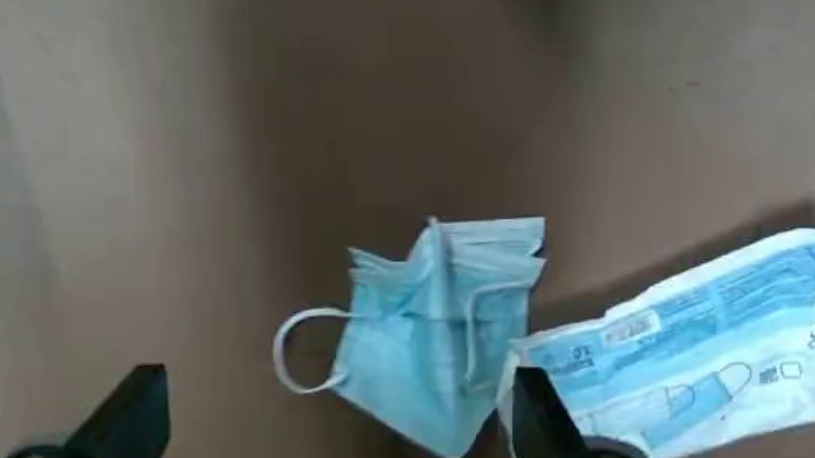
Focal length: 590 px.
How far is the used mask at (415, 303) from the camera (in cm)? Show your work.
Actual span ≈ 10.7 cm
Edges: (366, 412), (453, 223)
Apparent span = sqrt((453 - 366)^2 + (412 - 223)^2) = 208 px
Distance from the camera = focal length * actual span / apparent span = 590 * 10.7 / 208 = 30.4 cm
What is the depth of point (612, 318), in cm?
32.4
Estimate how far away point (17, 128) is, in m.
0.27
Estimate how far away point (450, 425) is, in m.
0.28
